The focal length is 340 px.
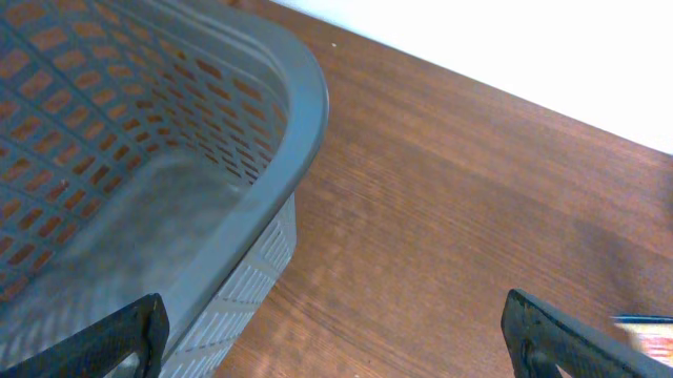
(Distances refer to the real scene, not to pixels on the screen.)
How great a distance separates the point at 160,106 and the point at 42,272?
23.3 centimetres

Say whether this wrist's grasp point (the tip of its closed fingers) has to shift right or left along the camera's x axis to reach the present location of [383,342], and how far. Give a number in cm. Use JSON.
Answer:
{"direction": "right", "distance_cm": 5.2}

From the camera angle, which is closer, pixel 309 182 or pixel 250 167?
pixel 250 167

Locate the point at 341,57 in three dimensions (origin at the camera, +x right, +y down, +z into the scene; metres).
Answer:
(0.004, -0.217, 0.557)

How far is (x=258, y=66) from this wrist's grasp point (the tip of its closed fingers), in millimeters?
160

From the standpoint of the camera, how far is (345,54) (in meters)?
0.558

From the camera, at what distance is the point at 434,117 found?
50.5 centimetres

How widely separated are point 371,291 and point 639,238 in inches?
13.55

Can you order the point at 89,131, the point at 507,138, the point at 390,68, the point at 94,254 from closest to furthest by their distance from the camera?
the point at 89,131, the point at 94,254, the point at 507,138, the point at 390,68

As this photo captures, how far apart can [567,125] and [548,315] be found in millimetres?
515

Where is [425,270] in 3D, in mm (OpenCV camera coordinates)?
(106, 99, 418)

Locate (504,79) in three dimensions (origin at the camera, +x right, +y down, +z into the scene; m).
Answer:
(0.250, -0.167, 0.511)

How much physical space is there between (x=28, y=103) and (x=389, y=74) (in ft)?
1.450

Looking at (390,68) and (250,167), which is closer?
(250,167)

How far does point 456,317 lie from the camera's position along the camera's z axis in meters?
0.395

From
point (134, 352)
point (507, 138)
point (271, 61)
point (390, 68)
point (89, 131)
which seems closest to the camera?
point (134, 352)

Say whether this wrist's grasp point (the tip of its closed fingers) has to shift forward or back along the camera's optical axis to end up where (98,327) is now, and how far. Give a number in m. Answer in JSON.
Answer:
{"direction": "back", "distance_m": 0.023}

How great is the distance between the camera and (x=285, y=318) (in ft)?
1.315

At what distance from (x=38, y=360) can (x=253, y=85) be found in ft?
0.625

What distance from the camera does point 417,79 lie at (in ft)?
1.752

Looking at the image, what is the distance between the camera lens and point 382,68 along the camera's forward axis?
21.42 inches

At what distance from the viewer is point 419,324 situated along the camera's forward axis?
1.290ft

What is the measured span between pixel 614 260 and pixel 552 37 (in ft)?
0.945

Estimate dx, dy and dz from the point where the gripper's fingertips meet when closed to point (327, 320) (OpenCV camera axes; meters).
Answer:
(-0.012, 0.119, 0.303)

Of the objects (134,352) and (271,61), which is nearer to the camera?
(134,352)

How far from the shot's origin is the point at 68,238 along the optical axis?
398mm

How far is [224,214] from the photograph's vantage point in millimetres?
419
